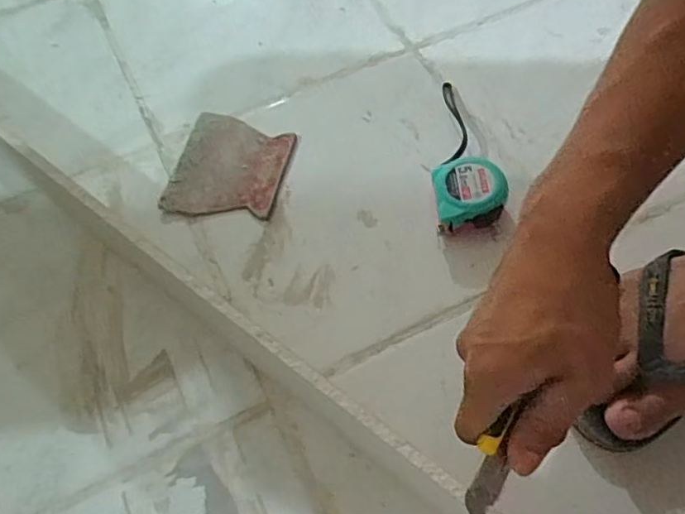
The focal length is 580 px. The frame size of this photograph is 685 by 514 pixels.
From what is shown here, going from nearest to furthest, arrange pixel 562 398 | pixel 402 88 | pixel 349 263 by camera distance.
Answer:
pixel 562 398
pixel 349 263
pixel 402 88

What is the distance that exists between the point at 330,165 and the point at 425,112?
4.69 inches

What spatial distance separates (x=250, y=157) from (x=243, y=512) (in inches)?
13.03

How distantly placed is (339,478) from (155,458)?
142 mm

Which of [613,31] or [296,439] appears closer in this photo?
[296,439]

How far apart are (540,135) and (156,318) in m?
0.407

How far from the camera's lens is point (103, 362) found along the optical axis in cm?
48.7

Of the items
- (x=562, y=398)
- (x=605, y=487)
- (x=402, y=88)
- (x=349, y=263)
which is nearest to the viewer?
(x=562, y=398)

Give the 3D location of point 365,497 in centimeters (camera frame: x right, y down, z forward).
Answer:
(1.7, 17.5, 42.4)

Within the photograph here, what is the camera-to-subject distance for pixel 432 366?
1.560ft

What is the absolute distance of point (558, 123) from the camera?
58.5cm

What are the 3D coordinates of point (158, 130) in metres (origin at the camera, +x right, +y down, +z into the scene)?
(-0.196, -0.135, 0.618)

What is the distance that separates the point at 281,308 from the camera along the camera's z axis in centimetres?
50.6

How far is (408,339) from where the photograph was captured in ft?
1.600

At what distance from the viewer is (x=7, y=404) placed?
0.469 metres

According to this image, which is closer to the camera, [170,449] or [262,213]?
[170,449]

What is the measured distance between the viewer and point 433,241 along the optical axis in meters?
0.533

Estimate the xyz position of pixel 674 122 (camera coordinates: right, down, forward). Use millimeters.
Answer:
(172, -70, 301)

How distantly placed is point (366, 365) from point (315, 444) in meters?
0.075

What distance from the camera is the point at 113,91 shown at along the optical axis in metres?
0.639

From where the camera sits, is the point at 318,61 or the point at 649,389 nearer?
the point at 649,389

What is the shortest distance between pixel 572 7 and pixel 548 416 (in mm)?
552

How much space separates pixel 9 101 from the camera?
633 mm
